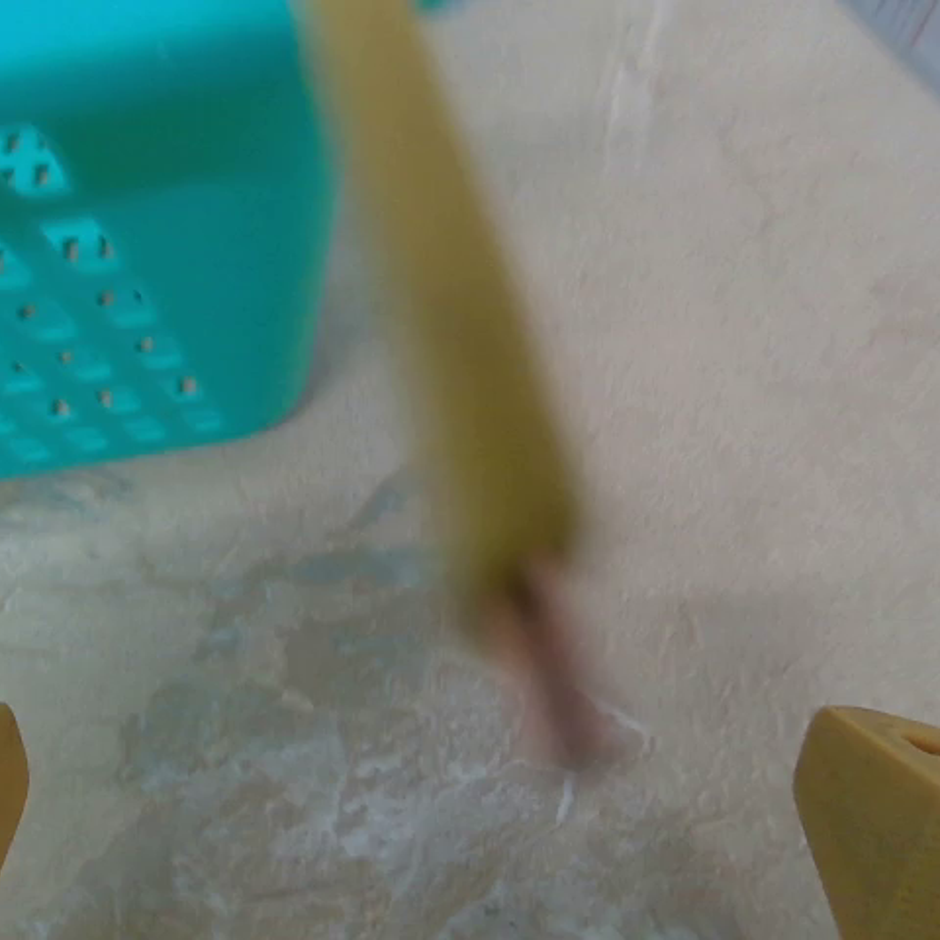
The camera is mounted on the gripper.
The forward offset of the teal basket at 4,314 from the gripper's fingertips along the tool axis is 0.030 metres.
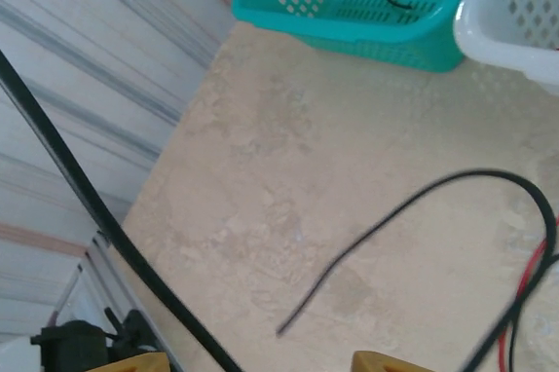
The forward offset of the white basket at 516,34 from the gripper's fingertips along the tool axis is 0.227 metres.
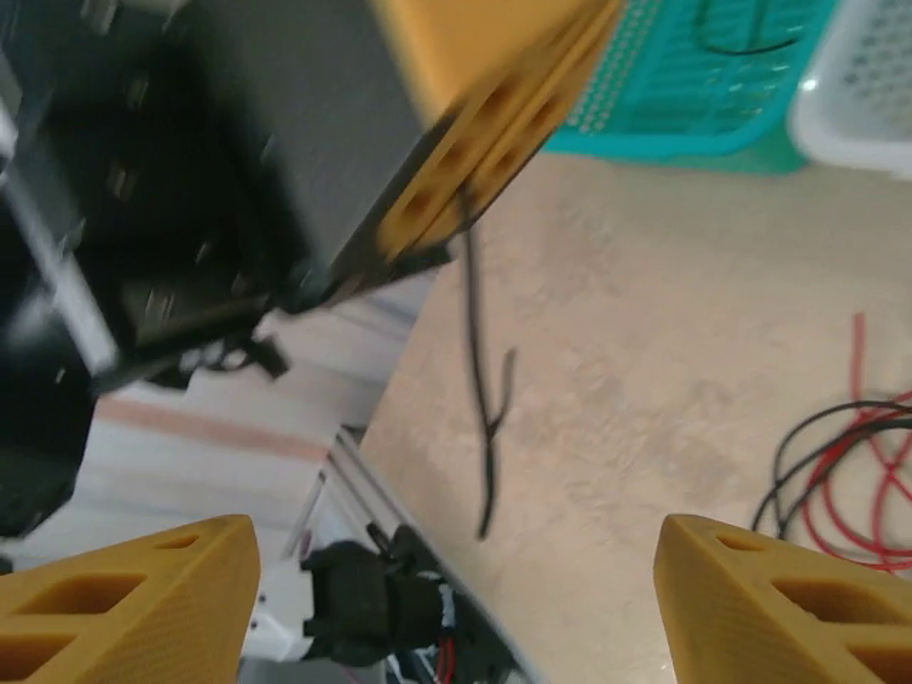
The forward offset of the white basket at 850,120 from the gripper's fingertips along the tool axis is 0.249 metres.
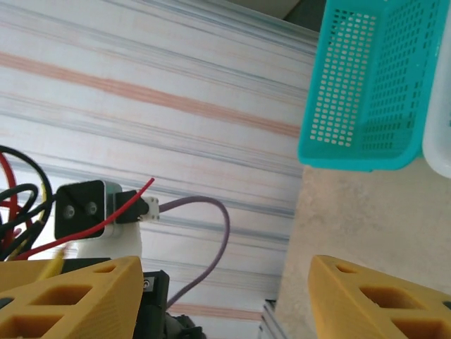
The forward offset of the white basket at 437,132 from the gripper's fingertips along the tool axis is 0.183 metres.
